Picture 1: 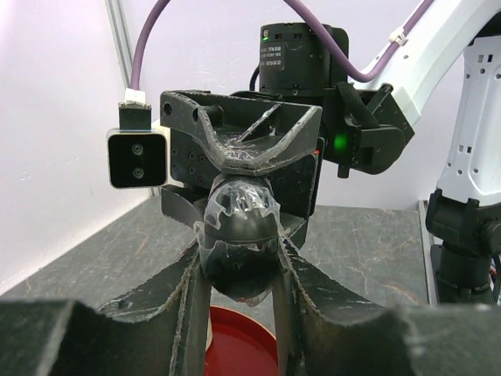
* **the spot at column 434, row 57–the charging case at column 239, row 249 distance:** 0.30 meters
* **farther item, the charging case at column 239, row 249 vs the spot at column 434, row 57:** the spot at column 434, row 57
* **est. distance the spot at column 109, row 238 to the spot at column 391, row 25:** 0.75 meters
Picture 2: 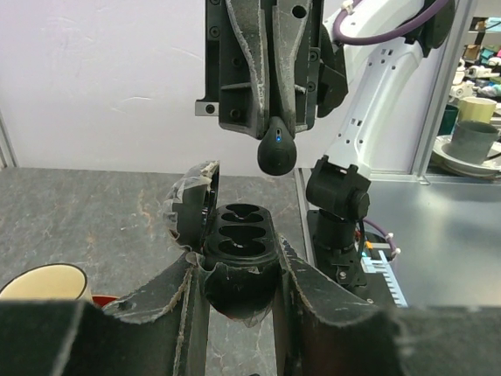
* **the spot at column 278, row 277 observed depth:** 0.10 meters
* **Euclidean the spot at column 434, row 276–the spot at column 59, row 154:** 0.86 meters
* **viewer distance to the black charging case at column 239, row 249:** 0.11 meters
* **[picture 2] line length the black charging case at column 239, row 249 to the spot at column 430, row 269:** 0.52 meters
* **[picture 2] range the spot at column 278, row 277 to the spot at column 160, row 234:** 0.52 meters
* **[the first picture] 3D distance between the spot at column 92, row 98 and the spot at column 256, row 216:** 0.85 meters
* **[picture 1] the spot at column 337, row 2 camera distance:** 0.69 meters
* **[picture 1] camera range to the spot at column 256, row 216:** 0.11 meters
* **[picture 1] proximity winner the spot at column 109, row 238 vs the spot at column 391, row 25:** the spot at column 391, row 25
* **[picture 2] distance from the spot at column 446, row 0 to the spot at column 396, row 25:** 0.07 meters
